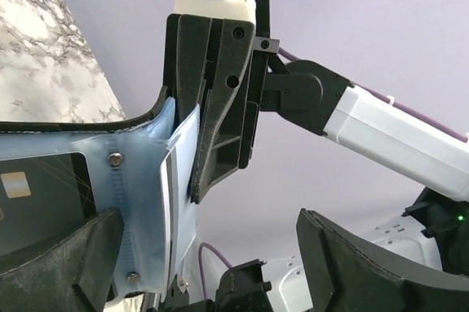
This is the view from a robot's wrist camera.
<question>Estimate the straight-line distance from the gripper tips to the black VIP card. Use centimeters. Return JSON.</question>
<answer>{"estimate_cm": 7.9}</answer>
